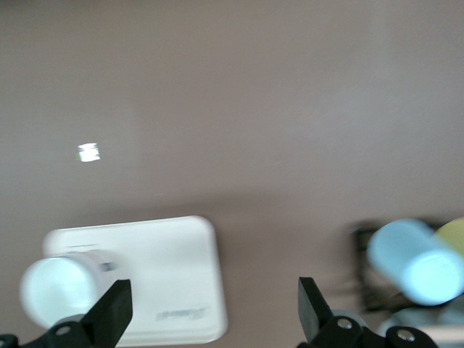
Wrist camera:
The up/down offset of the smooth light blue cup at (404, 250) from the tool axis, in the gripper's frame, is 3.5 cm down.
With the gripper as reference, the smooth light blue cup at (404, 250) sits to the right.
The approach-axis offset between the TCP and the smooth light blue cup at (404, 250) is 15.1 cm.
